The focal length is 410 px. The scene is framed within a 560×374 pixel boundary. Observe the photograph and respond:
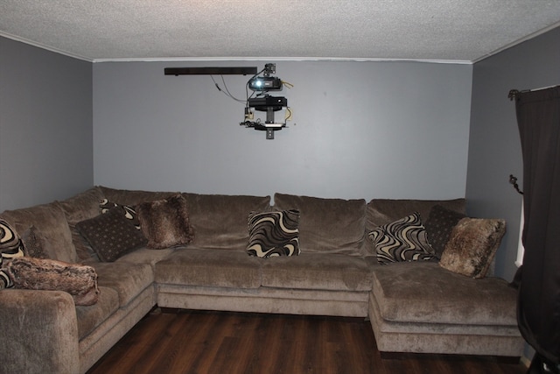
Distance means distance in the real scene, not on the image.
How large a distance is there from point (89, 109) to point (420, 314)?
3.90 metres

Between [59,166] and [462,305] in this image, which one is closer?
[462,305]

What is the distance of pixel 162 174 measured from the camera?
14.9 ft

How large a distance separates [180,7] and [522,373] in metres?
3.37

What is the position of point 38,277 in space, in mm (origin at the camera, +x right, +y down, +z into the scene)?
(-1404, 523, 2379)

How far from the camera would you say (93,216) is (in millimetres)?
3887

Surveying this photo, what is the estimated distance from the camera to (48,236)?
3.23 metres

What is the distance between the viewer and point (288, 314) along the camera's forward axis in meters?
3.60

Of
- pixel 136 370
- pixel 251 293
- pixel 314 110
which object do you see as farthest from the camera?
pixel 314 110

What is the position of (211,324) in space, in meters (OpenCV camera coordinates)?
(-0.58, 1.16, 3.45)

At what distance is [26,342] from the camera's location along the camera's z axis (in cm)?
231

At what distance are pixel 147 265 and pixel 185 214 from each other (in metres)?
0.73

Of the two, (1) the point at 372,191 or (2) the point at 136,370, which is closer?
(2) the point at 136,370

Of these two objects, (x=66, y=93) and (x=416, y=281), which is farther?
(x=66, y=93)

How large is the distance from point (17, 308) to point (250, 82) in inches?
108

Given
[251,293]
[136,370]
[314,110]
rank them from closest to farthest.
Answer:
[136,370] → [251,293] → [314,110]

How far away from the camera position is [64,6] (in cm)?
262

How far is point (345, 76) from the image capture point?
425 centimetres

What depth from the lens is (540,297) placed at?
8.58 feet

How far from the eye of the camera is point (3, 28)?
10.4 feet

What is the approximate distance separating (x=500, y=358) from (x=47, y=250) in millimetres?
3453

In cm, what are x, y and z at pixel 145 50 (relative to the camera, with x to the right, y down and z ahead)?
(-129, -131, 395)

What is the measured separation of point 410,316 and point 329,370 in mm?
678
